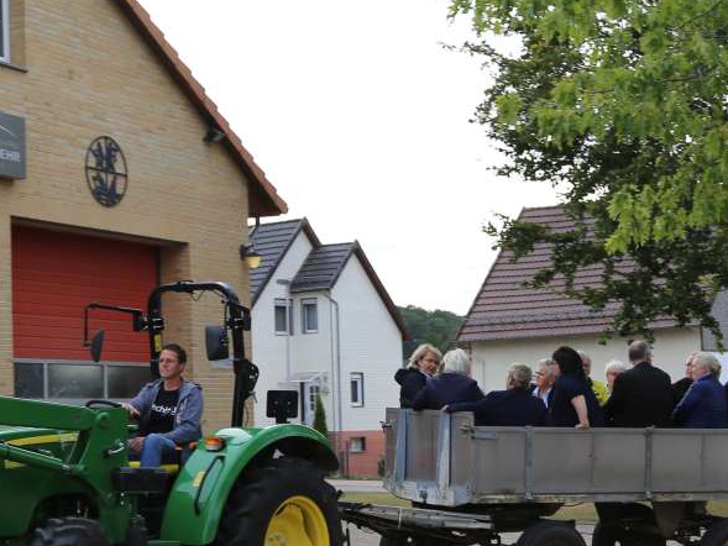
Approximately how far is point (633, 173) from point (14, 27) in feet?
26.5

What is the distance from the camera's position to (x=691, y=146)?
10.7 meters

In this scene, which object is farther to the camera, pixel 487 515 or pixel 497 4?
pixel 487 515

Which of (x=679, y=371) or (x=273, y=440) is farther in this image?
(x=679, y=371)

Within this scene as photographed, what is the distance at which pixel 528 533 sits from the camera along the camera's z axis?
1229 centimetres

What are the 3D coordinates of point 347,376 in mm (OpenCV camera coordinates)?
(-545, 3669, 56862)

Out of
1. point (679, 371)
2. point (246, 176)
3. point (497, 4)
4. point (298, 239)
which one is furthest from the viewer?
point (298, 239)

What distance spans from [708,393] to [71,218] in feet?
25.7

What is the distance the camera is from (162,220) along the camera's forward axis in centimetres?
1904

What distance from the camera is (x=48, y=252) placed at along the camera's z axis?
1814 centimetres

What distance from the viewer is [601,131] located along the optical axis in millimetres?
10664

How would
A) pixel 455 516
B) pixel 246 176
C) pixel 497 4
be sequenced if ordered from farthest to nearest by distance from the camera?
pixel 246 176 → pixel 455 516 → pixel 497 4

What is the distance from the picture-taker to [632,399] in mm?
13175

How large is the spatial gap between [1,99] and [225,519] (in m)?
8.01

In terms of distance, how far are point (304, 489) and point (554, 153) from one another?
43.6ft

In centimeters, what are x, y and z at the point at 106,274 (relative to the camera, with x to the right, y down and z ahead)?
(-295, 4, 1892)

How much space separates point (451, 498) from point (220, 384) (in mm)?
7980

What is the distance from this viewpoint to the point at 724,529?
12.9 metres

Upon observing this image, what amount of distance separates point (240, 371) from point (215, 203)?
872 centimetres

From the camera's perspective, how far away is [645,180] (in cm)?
2116

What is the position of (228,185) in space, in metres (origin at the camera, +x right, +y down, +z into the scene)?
(-1.66, -1.06, 20.15)

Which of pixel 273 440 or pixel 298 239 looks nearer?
pixel 273 440

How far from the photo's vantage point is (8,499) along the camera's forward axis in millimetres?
9596
